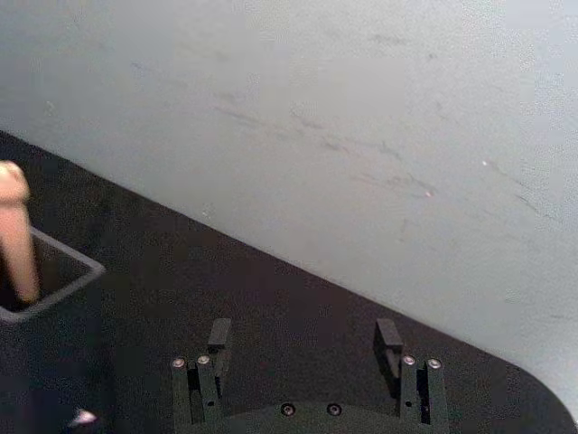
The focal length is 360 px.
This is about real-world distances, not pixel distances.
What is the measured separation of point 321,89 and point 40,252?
308 millimetres

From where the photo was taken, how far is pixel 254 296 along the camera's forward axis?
395mm

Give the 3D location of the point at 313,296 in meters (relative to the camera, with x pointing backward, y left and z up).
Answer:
(-0.422, -0.032, -0.094)

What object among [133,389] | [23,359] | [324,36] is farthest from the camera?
[324,36]

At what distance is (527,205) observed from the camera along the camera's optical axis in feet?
1.19

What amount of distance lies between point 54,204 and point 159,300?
8.21 inches

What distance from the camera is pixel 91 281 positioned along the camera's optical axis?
0.599 feet

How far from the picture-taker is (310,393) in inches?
12.22

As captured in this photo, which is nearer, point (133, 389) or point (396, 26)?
point (133, 389)

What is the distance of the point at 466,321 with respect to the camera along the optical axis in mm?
428

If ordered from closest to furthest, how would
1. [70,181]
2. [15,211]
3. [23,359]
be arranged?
1. [23,359]
2. [15,211]
3. [70,181]

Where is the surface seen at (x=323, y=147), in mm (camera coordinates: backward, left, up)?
(-414, -43, 81)

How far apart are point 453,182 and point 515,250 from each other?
0.10m

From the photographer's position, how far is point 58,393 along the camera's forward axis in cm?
20.0

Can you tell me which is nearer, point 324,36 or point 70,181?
point 324,36

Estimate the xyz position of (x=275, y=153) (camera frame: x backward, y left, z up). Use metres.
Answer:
(-0.437, 0.014, 0.078)

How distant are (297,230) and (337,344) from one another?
15.3 centimetres

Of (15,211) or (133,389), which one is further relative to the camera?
(133,389)

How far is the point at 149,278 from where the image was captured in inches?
14.69

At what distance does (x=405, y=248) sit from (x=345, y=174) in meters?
0.11

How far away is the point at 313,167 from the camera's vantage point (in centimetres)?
42.6

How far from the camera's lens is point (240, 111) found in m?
0.43

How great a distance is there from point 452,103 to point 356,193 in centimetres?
13.8
